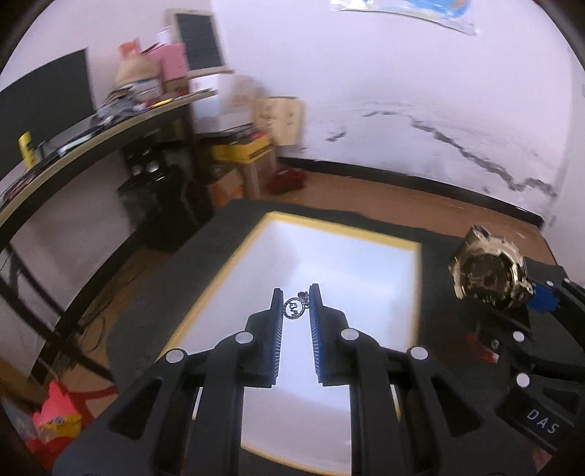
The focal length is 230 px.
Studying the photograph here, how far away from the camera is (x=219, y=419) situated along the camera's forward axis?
0.039m

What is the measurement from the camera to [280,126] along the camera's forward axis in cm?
138.1

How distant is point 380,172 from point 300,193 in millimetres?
618

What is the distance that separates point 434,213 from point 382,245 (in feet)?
4.079

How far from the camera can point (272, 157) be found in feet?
4.774

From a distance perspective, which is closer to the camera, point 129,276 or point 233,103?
point 129,276

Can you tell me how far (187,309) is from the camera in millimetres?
353

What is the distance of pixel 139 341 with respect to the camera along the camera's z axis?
0.298 meters

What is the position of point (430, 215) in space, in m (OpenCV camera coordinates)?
(0.879, -0.138, 1.249)

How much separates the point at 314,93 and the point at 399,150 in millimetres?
711

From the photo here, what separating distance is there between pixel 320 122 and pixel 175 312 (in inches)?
59.09

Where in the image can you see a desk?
(91,147)

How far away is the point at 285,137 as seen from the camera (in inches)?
56.90

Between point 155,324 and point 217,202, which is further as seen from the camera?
point 217,202

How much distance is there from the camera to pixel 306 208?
22.40 inches

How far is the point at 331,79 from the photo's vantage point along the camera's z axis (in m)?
1.207

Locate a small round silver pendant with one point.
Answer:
[293, 308]

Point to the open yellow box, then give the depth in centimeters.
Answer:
(256,253), 35.7 centimeters

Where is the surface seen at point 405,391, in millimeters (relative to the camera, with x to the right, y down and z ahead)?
(36, 50, 54)

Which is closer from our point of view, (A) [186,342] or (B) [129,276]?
(A) [186,342]
